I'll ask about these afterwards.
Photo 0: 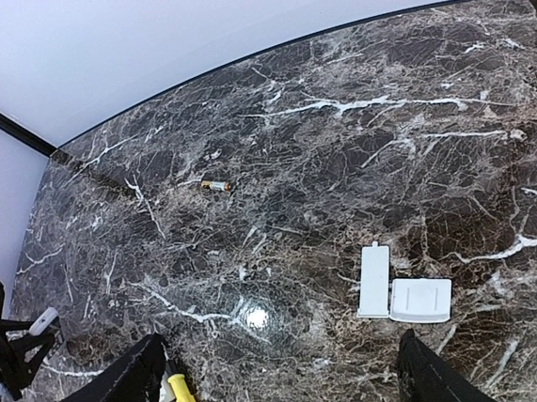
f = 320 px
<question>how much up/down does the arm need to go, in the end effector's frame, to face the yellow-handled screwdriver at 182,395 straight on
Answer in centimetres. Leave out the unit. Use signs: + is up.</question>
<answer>-21.6</answer>
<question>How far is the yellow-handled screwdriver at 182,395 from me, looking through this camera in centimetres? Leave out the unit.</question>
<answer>27.3</answer>
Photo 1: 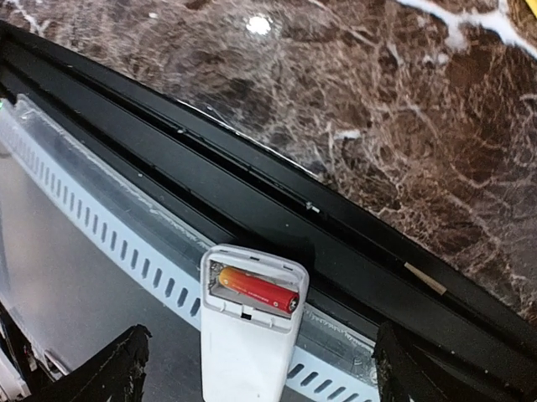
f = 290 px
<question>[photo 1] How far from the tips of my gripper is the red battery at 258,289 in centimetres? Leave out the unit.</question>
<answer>3.6</answer>
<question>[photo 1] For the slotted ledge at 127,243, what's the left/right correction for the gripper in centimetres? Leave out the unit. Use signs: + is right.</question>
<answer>-9.3</answer>
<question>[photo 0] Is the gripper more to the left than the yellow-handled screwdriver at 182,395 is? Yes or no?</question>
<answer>No.</answer>
